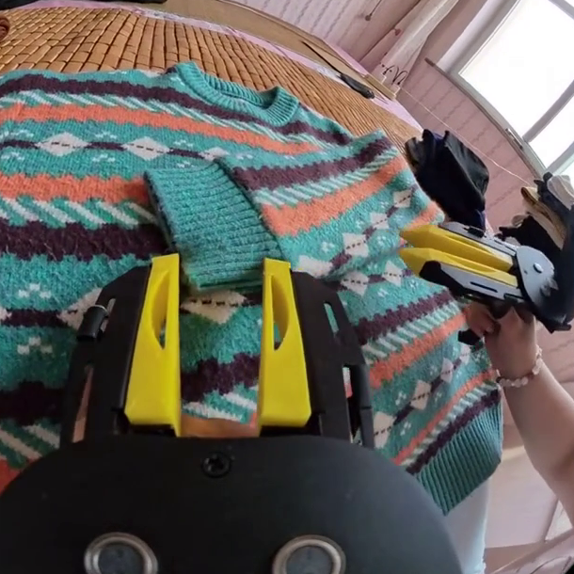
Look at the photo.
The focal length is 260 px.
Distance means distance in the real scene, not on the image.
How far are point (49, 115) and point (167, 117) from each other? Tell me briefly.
Around 12.1cm, point to point.
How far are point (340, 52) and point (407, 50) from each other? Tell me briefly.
Around 59.2cm, point to point.
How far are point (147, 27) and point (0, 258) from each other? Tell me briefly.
Around 63.1cm, point to point.
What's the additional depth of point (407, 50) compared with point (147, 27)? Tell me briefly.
Roughly 103.5cm farther from the camera.
